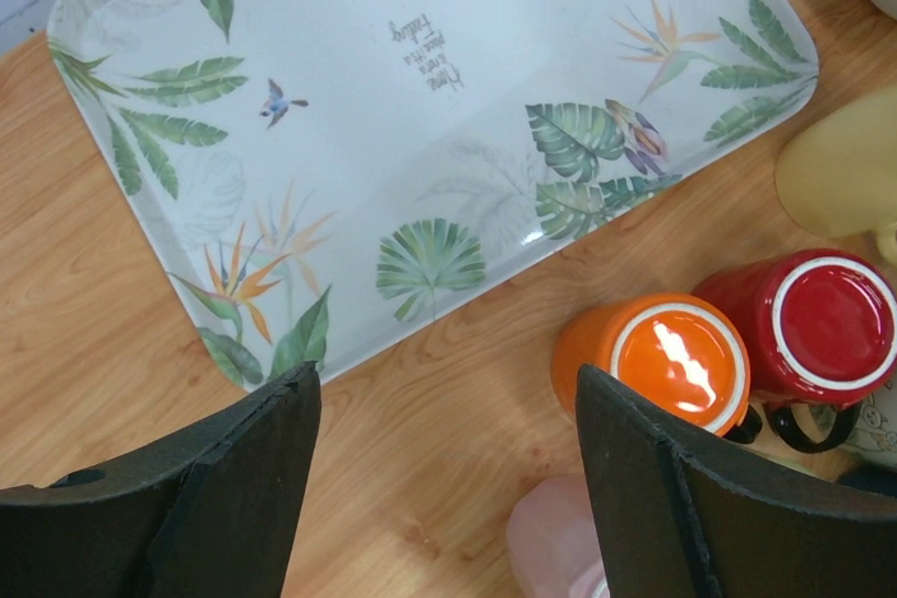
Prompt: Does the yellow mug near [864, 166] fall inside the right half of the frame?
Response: Yes

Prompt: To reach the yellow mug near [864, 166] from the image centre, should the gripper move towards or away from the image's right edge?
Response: Towards

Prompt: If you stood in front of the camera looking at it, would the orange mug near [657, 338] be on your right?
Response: No

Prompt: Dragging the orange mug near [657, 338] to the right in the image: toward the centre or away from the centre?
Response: Away from the centre

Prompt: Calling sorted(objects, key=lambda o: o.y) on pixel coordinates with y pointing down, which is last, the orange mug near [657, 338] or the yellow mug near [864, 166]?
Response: The orange mug

